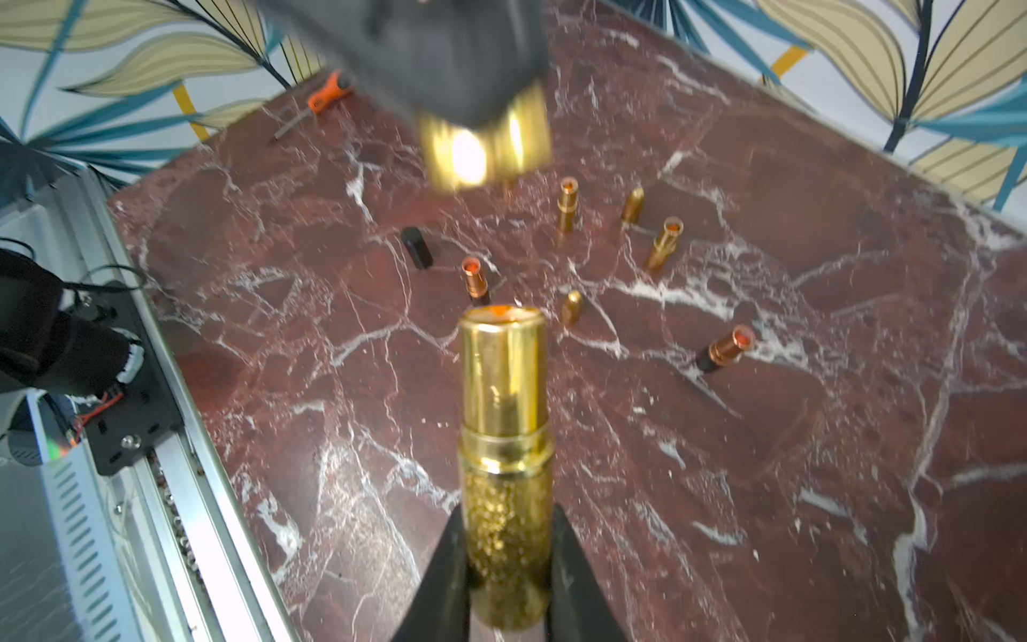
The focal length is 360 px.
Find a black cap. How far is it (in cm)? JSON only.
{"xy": [412, 237], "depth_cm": 35.2}
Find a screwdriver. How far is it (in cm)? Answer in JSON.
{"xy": [337, 88], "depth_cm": 48.9}
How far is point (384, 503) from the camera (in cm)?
30.4
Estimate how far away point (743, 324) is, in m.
0.340
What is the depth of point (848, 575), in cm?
26.3
